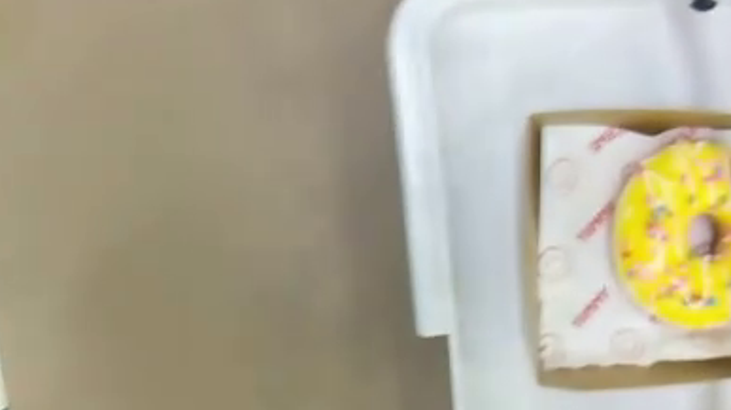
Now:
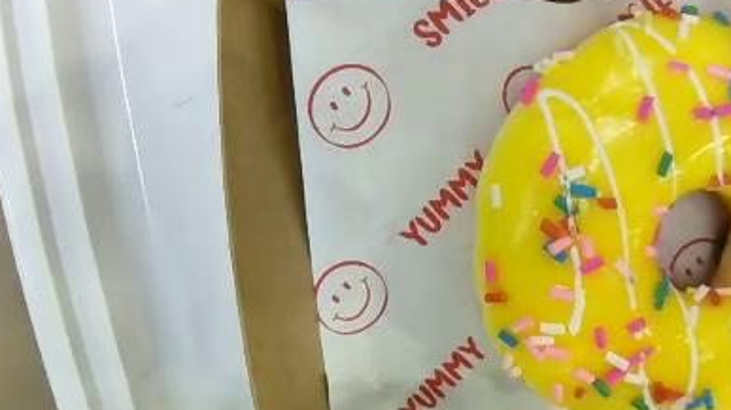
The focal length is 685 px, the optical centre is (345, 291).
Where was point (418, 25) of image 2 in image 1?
[591, 144]
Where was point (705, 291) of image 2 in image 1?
[709, 257]
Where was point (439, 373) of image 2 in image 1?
[589, 304]
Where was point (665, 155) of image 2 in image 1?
[691, 196]
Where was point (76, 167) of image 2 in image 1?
[443, 191]
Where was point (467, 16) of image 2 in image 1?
[610, 141]
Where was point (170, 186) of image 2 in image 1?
[475, 207]
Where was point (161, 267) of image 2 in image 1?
[466, 245]
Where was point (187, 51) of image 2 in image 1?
[488, 145]
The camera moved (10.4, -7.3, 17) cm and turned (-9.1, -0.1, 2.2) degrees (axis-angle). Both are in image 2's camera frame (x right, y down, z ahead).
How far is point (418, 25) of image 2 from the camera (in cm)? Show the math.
Same point in image 1: (591, 144)
Lens distortion: too large to triangulate
Estimated depth ≈ 13.6 cm
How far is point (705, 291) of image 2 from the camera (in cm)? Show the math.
Same point in image 1: (709, 257)
Lens distortion: too large to triangulate
Estimated depth ≈ 13.1 cm
